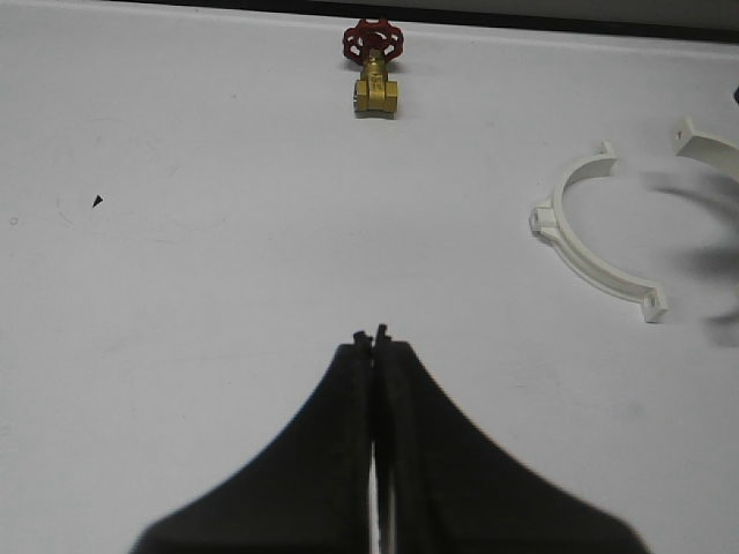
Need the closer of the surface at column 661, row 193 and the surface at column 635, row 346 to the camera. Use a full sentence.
Of the two, the surface at column 661, row 193 and the surface at column 635, row 346, the one nearest the camera is the surface at column 635, row 346.

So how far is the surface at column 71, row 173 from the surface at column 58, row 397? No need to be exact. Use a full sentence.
The vector from the surface at column 71, row 173 to the surface at column 58, row 397 has a length of 17 cm.

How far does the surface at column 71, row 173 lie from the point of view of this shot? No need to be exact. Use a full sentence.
In camera coordinates, the surface at column 71, row 173 has a depth of 40 cm.

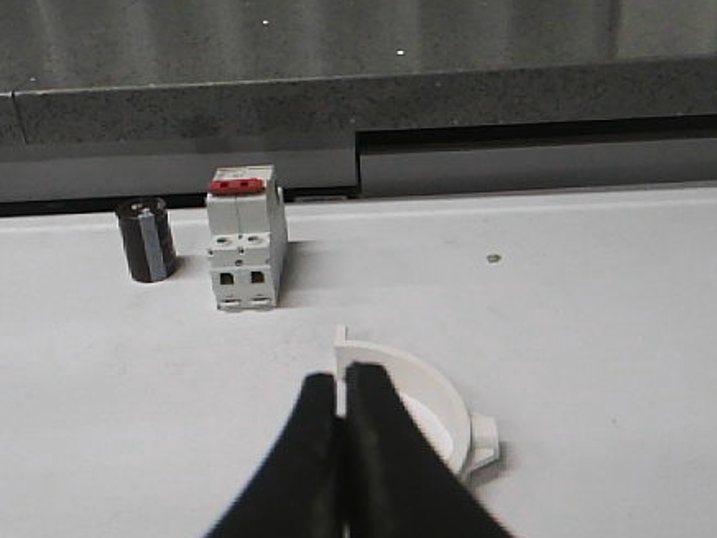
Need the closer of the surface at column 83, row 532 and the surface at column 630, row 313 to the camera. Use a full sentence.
Of the two, the surface at column 83, row 532 and the surface at column 630, row 313, the one nearest the camera is the surface at column 83, row 532.

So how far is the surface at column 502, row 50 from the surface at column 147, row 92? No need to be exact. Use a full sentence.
The vector from the surface at column 502, row 50 to the surface at column 147, row 92 has a length of 24 cm.

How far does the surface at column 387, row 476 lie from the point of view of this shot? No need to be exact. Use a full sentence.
In camera coordinates, the surface at column 387, row 476 has a depth of 9 cm.

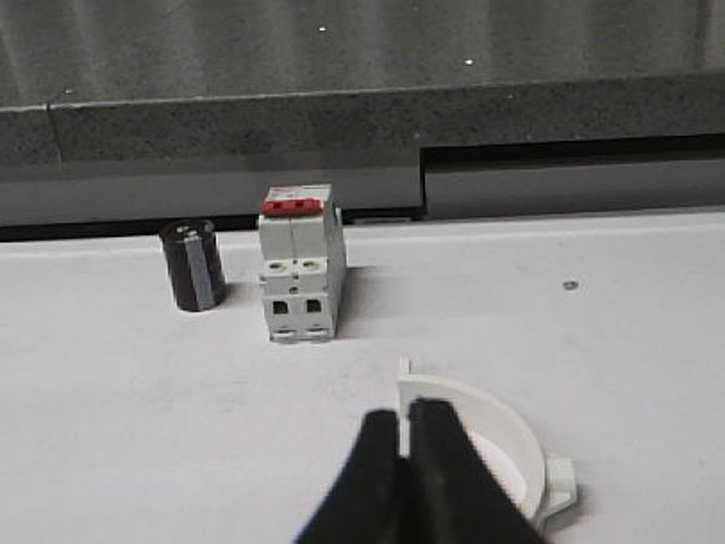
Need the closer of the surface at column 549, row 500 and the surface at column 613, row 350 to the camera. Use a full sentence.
Of the two, the surface at column 549, row 500 and the surface at column 613, row 350, the one nearest the camera is the surface at column 549, row 500.

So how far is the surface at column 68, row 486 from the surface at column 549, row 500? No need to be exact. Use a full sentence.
The vector from the surface at column 68, row 486 to the surface at column 549, row 500 has a length of 21 cm.

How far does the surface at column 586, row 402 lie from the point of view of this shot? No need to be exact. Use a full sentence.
In camera coordinates, the surface at column 586, row 402 has a depth of 40 cm.

